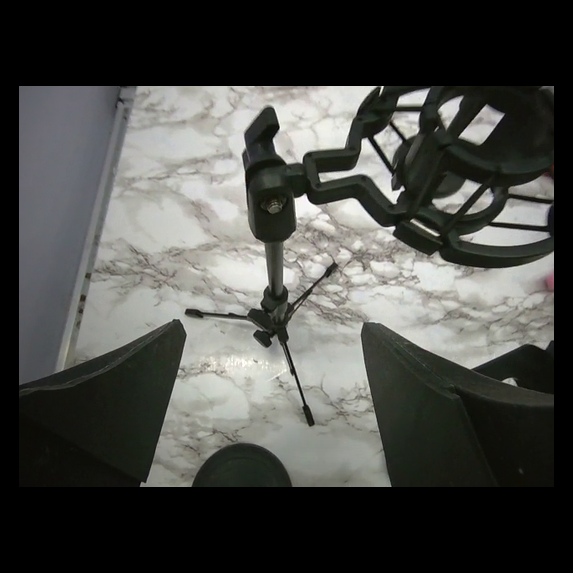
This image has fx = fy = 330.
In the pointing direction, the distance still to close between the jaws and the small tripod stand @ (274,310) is 72 mm.
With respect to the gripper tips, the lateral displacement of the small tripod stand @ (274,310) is 5 mm to the left.
